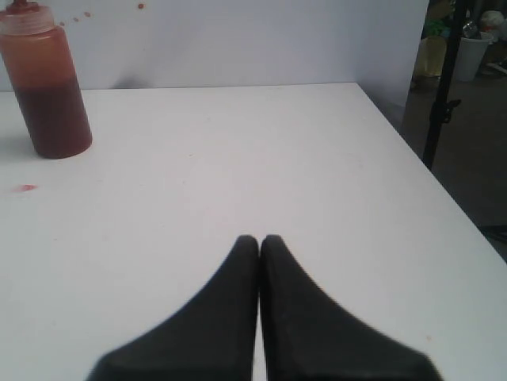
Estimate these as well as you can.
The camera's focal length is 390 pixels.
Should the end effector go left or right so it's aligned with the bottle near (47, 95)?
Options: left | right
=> left
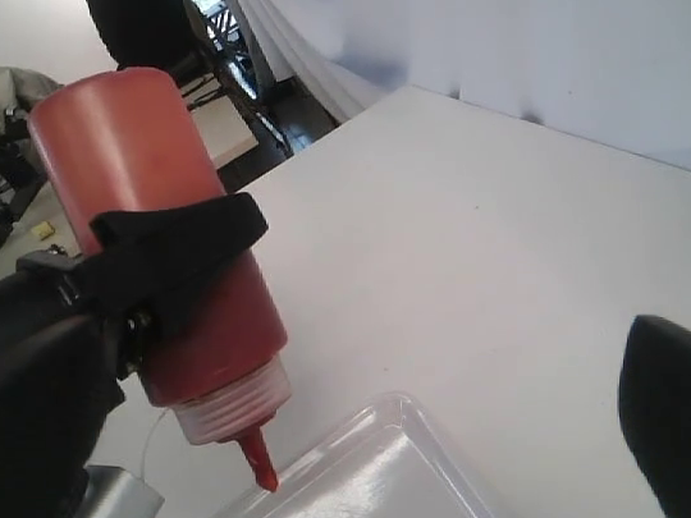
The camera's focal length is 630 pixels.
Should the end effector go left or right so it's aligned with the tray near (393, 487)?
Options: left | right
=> right
